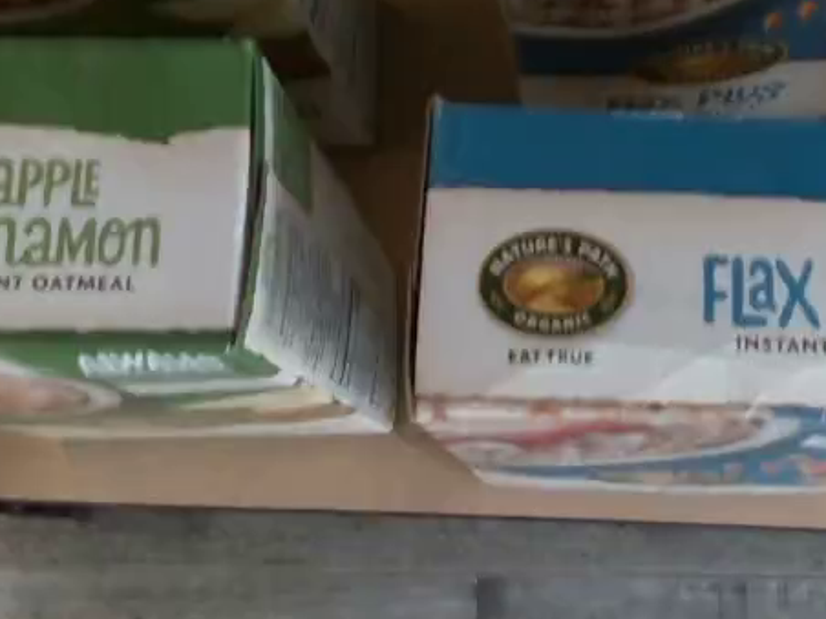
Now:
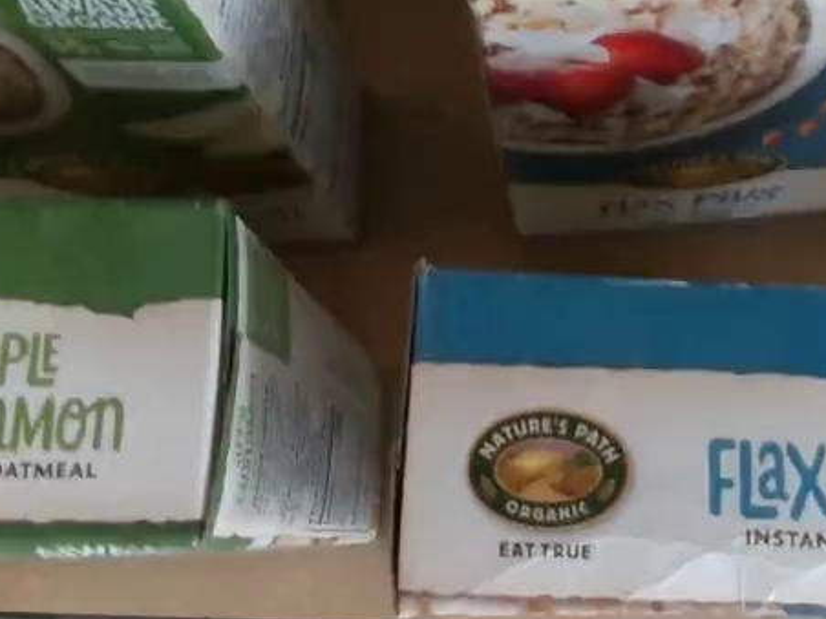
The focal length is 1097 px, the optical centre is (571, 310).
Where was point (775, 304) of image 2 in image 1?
[767, 134]
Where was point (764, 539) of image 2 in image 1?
[754, 345]
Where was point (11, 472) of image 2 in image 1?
[56, 284]
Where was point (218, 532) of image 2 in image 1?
[248, 344]
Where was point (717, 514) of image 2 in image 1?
[710, 322]
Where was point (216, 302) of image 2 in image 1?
[245, 130]
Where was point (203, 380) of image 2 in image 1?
[233, 203]
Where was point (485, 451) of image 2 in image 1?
[495, 268]
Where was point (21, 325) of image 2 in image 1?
[64, 153]
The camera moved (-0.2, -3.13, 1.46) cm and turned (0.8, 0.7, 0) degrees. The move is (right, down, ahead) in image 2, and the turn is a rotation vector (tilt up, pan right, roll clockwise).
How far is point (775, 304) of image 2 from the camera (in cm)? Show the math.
Match in image 1: (767, 134)
Lens distortion: small
Without the rotation = (767, 134) rotated by (-0.8, -0.7, 0) degrees = (753, 150)
Disparity in y = 150 − 304 = -154 px
Pixels from centre = 150 − 310 = -160 px
Depth = (focal length × move down − pixels from centre × move ahead) / disparity = (1097 × (-3.13) − (-160) × 1.46) / (-154) = (-3433.61 − (-233.6)) / (-154) = -3200.01 / (-154) = 20.8 cm
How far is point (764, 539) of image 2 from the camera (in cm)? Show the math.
Match in image 1: (754, 345)
Lens distortion: small
Without the rotation = (754, 345) rotated by (-0.8, -0.7, 0) degrees = (740, 360)
Disparity in y = 360 − 539 = -179 px
Pixels from centre = 360 − 310 = 50 px
Depth = (focal length × move down − pixels from centre × move ahead) / disparity = (1097 × (-3.13) − 50 × 1.46) / (-179) = (-3433.61 − 73) / (-179) = -3506.61 / (-179) = 19.6 cm
